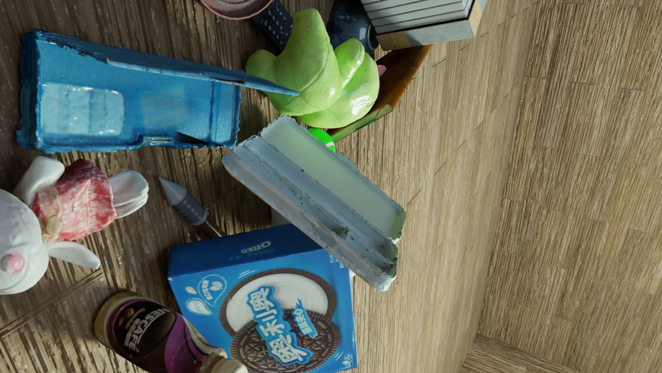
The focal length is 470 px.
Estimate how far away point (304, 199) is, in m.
0.50
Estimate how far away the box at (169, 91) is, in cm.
43.1
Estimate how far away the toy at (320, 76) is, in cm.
60.6
